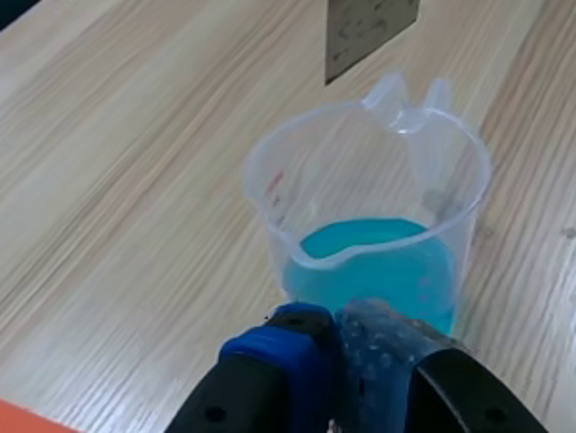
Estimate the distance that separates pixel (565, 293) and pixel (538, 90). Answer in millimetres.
roughly 167mm
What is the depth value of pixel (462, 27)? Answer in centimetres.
roughly 52.9cm
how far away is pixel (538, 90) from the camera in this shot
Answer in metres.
roughly 0.464m
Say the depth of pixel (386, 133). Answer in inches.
roughly 13.1in
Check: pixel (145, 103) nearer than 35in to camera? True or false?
true
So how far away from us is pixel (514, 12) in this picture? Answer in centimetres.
roughly 53.8cm
